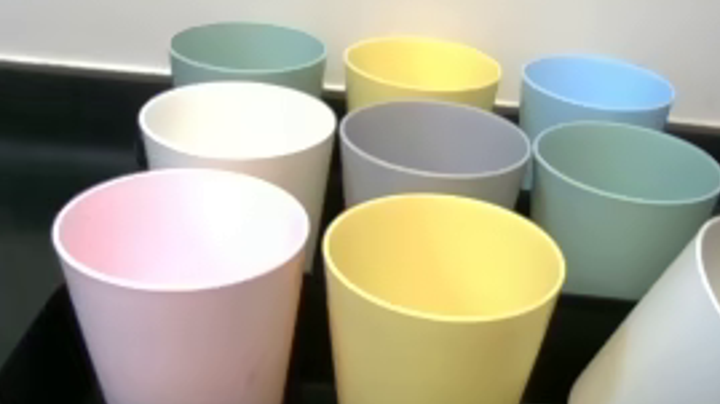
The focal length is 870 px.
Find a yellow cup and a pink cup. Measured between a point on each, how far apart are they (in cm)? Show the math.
Yellow cup: at (440, 263), depth ≈ 30.2 cm
Pink cup: at (177, 239), depth ≈ 29.7 cm
Offset across the image ≈ 9.0 cm
Depth offset = 30.2 - 29.7 = 0.5 cm
Total distance = sqrt(offset across the image^2 + depth offset^2) = sqrt(9.0^2 + 0.5^2) = 9.0 cm
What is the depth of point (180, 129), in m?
0.354
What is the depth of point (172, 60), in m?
0.405
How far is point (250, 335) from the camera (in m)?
0.261
